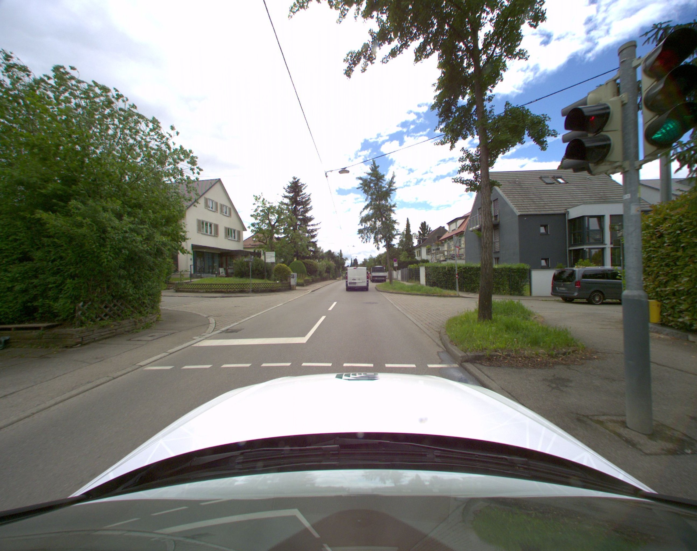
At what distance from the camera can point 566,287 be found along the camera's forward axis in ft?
45.9

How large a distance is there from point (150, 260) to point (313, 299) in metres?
8.59

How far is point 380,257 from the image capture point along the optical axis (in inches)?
2359

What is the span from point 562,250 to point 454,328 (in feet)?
72.9

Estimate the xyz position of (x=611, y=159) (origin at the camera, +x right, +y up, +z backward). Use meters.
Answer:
(2.36, 1.03, -2.39)

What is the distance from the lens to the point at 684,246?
16.0 ft

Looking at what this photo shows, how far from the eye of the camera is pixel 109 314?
629cm

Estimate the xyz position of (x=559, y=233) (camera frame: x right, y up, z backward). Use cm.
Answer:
(1699, 331, -2150)

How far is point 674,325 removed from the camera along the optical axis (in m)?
5.17

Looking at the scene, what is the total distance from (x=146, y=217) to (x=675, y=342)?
12.0m

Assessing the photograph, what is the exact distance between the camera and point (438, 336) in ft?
19.5

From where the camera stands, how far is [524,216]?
70.7 feet

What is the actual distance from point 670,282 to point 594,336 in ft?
5.57

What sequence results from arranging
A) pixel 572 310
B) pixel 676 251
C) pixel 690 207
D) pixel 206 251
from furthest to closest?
pixel 206 251 > pixel 572 310 > pixel 676 251 > pixel 690 207

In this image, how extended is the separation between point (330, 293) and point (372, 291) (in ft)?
10.6

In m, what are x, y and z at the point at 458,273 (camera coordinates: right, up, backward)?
(7.19, 0.05, -17.93)

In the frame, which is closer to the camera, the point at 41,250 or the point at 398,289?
the point at 41,250

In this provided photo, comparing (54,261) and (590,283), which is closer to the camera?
(54,261)

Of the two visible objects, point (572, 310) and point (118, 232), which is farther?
point (572, 310)

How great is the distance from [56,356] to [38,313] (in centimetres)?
200

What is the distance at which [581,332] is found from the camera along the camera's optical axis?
18.9ft

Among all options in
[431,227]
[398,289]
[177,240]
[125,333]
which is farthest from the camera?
[431,227]

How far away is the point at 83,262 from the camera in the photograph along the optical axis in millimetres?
5664
